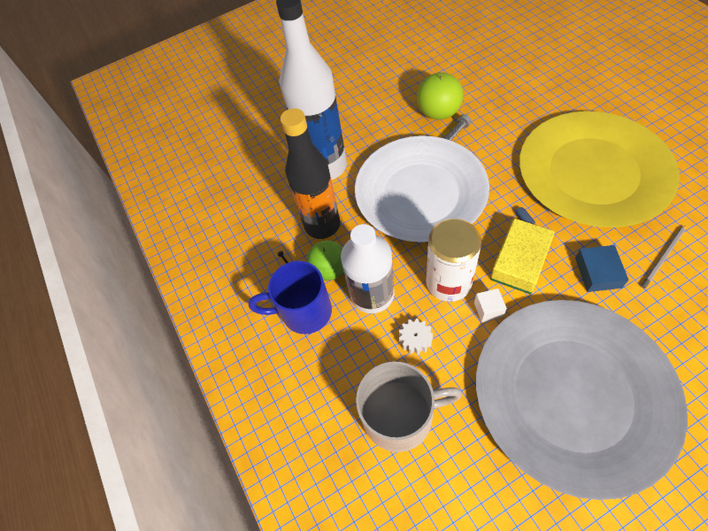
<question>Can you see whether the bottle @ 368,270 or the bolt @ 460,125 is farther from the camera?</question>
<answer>The bolt, it's more distant.</answer>
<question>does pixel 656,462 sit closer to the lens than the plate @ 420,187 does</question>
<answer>yep</answer>
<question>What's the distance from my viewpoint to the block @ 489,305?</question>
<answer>That's 67.3 centimeters.</answer>
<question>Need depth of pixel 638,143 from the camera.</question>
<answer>The depth is 80.7 centimeters.</answer>
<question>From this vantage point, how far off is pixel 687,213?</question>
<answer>Approximately 74.7 centimeters.</answer>
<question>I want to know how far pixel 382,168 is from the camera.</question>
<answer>Depth: 83.5 centimeters.</answer>
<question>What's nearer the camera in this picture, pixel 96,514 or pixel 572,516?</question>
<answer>Looks like pixel 572,516.</answer>
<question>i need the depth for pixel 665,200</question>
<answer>74.5 centimeters from the camera.</answer>
